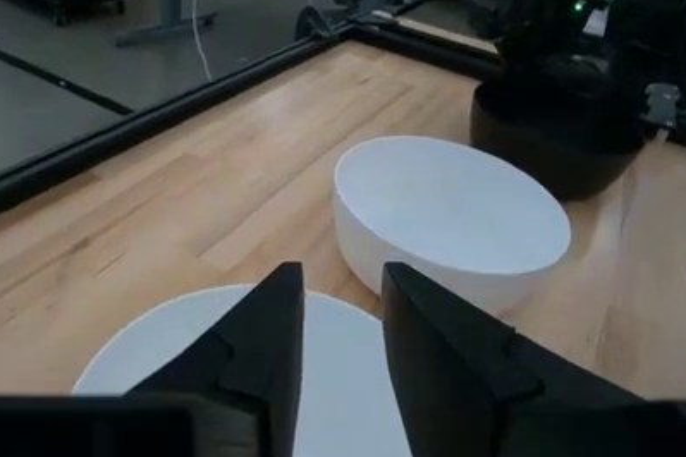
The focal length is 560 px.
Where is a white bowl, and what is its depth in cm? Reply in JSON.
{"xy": [442, 210], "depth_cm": 42.3}
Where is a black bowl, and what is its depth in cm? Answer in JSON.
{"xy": [585, 157], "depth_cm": 47.0}
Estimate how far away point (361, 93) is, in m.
0.65
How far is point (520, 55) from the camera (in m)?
0.53
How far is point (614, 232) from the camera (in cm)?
47.3
